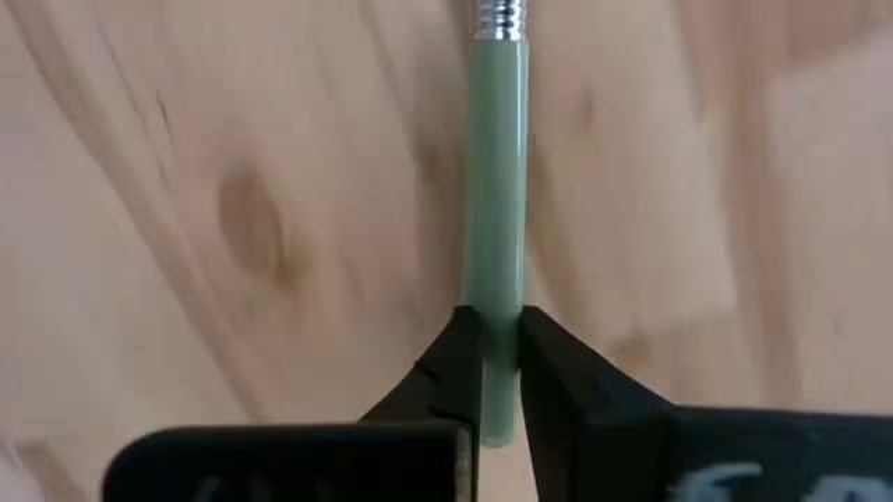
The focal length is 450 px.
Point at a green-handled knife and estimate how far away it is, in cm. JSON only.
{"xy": [498, 181], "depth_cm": 8.2}
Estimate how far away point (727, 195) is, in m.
0.085
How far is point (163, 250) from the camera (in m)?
0.095
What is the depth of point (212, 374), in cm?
10.5
